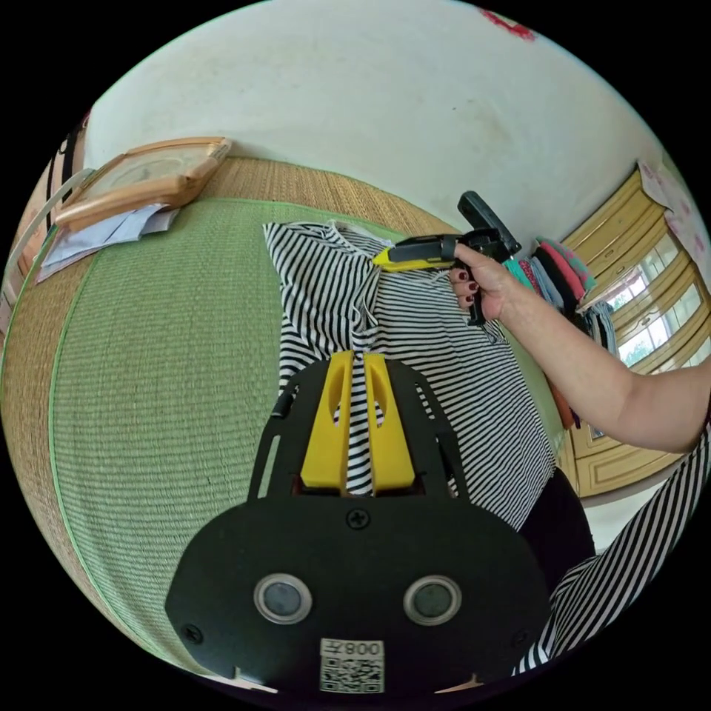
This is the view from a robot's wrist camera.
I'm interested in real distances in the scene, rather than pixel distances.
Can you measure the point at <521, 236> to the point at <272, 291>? A straight line from the point at <521, 236> to the point at <272, 291> would be 1371 mm long.
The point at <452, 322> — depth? The point at <452, 322> appears at a camera distance of 377 mm.
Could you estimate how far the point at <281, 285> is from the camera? Along the camera's viewing axis, the point at <281, 285> is 235 mm out.
